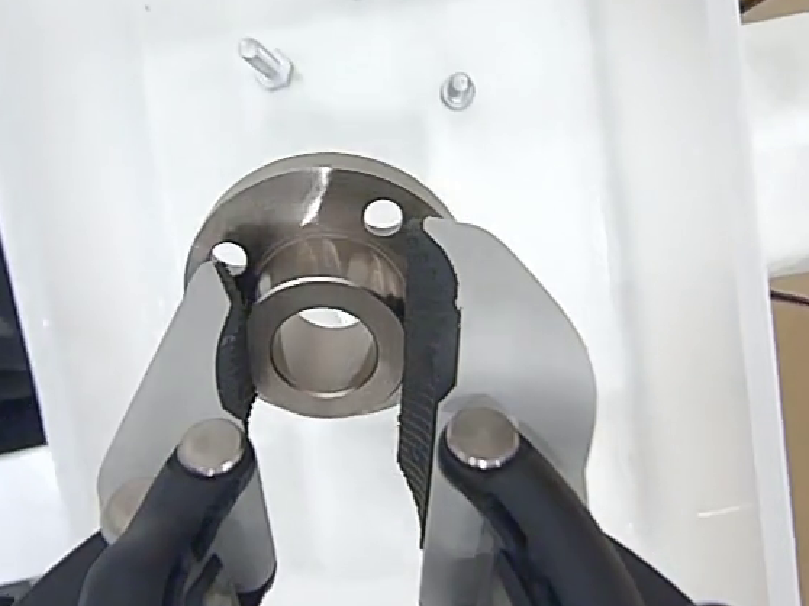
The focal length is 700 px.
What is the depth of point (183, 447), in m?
0.088
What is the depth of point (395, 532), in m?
0.288
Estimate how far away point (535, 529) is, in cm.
7.9
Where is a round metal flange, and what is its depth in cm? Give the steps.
Pixel: (313, 228)
Endpoints: (272, 403), (339, 154)
Apparent span = sqrt((339 - 272)^2 + (403 - 154)^2) = 258 px
Real span: about 5.0 cm
Depth = focal length * real span / apparent span = 700 * 5.0 / 258 = 13.6 cm
